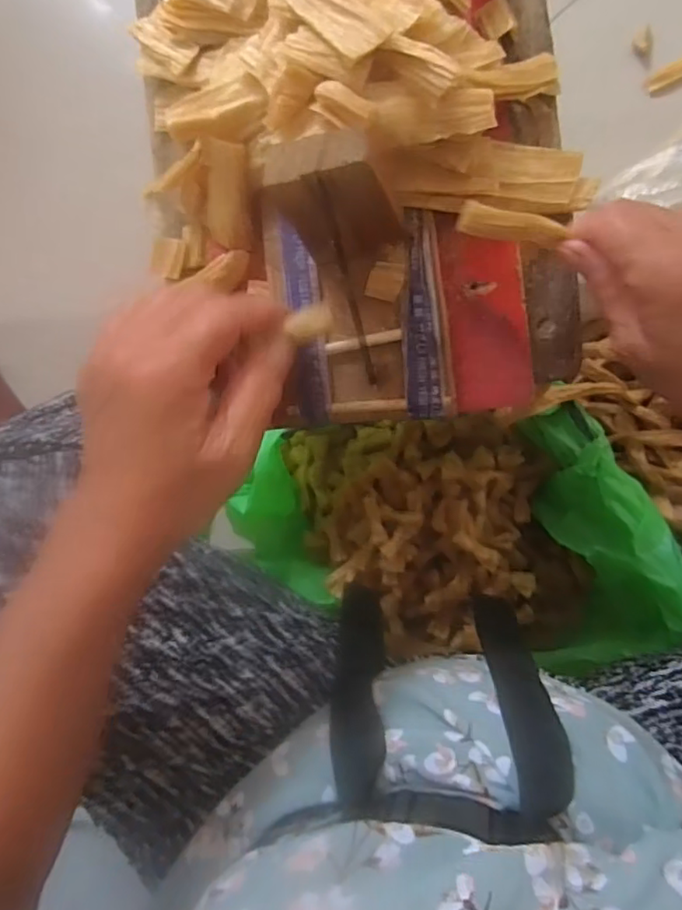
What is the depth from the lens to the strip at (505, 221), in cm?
27.3
